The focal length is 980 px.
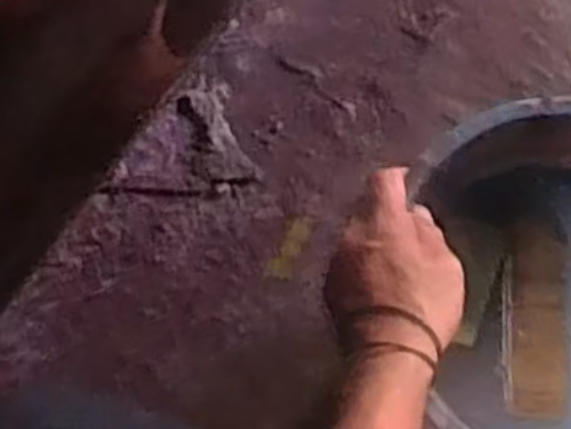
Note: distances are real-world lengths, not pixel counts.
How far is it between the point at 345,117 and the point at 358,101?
0.020m

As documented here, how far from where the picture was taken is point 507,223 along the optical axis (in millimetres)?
770

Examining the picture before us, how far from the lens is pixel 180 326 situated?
2.927 feet

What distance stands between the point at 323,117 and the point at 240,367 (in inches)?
9.76

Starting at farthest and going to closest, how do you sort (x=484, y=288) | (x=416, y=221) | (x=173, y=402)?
(x=173, y=402)
(x=484, y=288)
(x=416, y=221)

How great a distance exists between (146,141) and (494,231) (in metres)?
0.352

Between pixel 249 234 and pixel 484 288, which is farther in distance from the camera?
pixel 249 234

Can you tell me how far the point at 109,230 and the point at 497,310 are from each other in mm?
364

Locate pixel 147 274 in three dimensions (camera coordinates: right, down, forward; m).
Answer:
(-0.127, 0.055, 0.903)

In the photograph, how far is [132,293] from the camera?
0.897m

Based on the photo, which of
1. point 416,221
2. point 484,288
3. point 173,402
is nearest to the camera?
point 416,221

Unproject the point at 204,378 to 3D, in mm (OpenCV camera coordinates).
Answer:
(-74, 148, 887)

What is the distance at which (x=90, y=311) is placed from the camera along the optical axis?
88.9 centimetres

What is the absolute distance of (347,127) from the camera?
929 mm

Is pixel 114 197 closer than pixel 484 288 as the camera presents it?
No

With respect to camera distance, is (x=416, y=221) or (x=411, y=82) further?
(x=411, y=82)

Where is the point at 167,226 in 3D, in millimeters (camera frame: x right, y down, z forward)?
(-110, 11, 916)

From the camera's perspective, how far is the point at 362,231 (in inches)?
26.05

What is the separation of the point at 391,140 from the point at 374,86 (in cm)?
5.7

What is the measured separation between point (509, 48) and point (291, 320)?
1.077ft

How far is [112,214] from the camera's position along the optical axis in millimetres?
915

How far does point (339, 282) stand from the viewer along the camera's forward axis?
0.675 meters

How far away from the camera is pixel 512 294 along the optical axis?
766mm
